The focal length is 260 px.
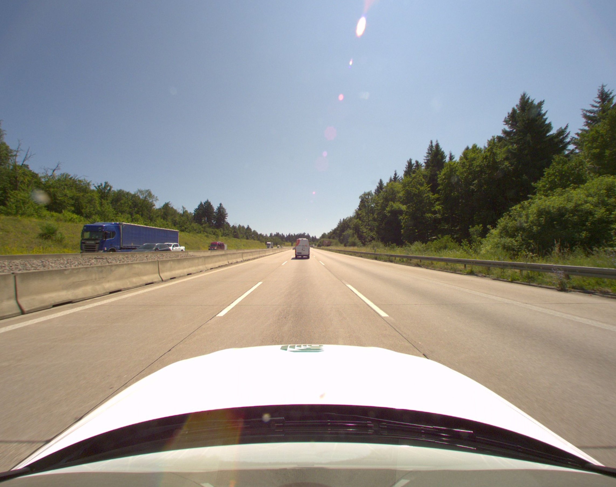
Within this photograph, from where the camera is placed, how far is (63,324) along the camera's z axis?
16.7 feet

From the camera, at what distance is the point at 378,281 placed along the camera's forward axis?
1189 centimetres

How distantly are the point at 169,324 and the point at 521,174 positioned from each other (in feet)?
196

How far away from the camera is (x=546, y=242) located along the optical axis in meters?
15.4

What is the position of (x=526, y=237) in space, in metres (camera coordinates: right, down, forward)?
(13.04, -0.36, 16.24)

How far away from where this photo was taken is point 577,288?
9.07m

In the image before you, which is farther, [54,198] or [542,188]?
[54,198]

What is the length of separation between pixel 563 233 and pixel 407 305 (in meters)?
13.4

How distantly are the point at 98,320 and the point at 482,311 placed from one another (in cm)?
850

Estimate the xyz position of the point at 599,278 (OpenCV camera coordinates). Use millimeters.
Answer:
(9395, 1130, 8856)

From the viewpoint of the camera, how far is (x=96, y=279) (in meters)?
8.52

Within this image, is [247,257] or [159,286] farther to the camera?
[247,257]

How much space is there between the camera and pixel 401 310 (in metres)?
6.43

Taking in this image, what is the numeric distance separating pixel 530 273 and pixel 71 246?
48401 mm

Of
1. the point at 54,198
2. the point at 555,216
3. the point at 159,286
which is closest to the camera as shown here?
the point at 159,286

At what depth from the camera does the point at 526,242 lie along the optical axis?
16.3 meters

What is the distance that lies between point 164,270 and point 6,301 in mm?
6820

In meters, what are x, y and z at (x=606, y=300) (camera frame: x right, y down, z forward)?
(8.06, 1.54, 7.42)

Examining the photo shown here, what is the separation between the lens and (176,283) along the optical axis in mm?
11253

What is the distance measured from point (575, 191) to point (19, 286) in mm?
24912

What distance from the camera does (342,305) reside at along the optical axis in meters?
6.89

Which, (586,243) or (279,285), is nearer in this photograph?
(279,285)

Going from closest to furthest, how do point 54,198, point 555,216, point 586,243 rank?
point 586,243, point 555,216, point 54,198
